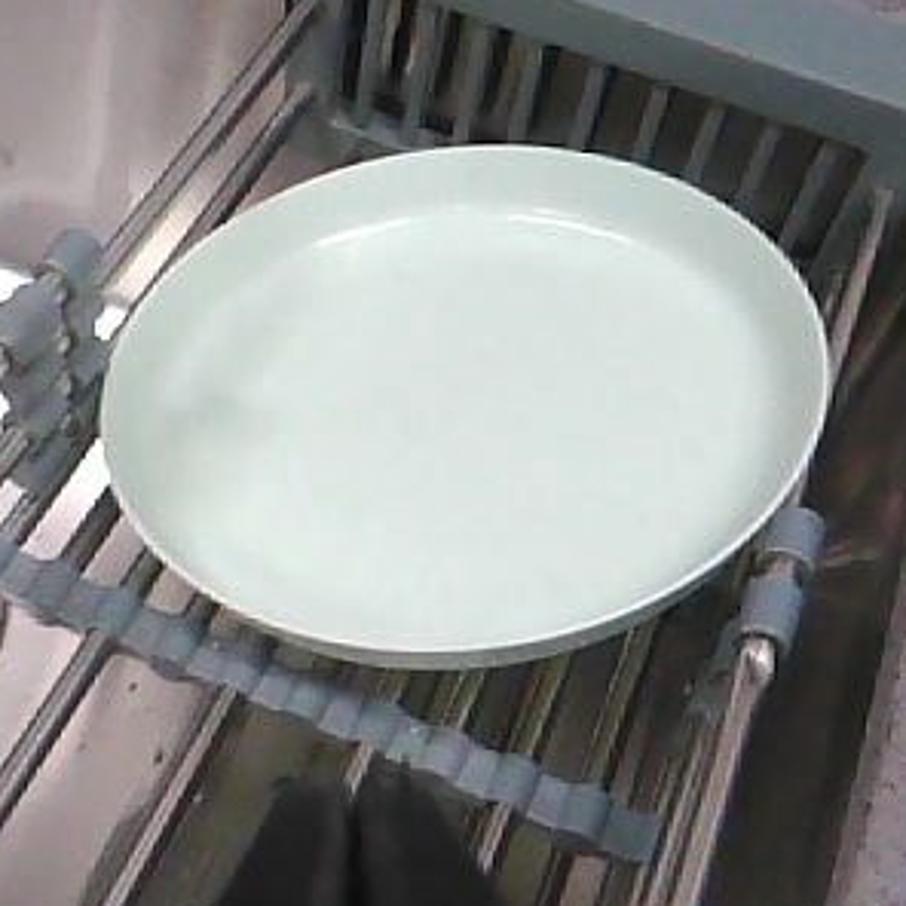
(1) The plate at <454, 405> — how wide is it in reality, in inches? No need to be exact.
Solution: Approx. 7in
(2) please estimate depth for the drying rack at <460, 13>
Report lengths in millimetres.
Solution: Approx. 442mm
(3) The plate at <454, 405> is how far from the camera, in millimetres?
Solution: Approx. 402mm
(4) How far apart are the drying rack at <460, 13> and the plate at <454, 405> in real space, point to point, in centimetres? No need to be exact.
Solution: Approx. 12cm
